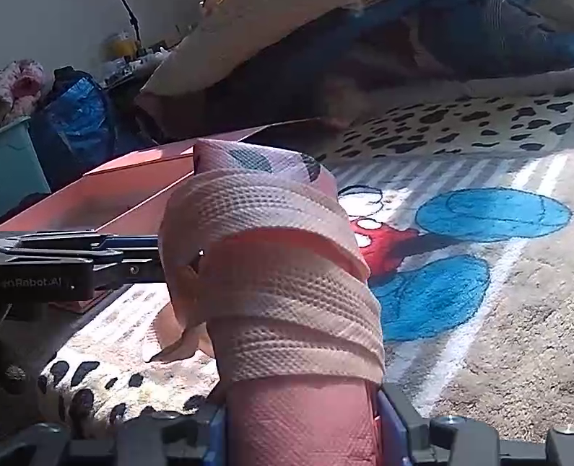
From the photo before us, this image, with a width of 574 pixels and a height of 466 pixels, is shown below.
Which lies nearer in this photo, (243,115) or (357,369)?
(357,369)

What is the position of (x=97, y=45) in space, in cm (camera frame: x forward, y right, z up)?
(210.5, -80.8, 80.8)

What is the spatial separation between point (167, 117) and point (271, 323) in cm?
109.0

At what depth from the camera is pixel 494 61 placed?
67.7 centimetres

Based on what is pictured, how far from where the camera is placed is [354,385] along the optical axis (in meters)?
0.122

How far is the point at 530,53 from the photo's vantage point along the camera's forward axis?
2.113ft

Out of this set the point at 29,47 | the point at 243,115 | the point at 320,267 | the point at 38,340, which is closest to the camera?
the point at 320,267

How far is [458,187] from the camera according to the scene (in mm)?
415

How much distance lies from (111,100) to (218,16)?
2.912ft

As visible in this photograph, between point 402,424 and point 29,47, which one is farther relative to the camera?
point 29,47

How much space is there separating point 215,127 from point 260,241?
937 millimetres

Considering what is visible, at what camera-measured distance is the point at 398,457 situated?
0.322 feet

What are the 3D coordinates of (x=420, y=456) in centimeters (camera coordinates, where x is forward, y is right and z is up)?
(9.3, 2.5, -4.2)

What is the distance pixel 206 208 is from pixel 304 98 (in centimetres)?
77.9

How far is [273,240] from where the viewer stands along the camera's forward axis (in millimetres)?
132

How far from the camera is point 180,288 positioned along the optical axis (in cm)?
14.1

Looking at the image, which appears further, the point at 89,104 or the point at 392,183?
the point at 89,104

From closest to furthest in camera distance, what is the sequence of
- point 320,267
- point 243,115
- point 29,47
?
point 320,267 < point 243,115 < point 29,47

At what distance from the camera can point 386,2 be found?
2.413 feet

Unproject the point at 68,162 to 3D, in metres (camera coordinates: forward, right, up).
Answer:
(1.553, -0.670, 0.223)

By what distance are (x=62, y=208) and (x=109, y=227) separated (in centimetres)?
35.6

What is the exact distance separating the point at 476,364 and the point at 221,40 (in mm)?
852

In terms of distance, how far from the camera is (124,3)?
2164 mm
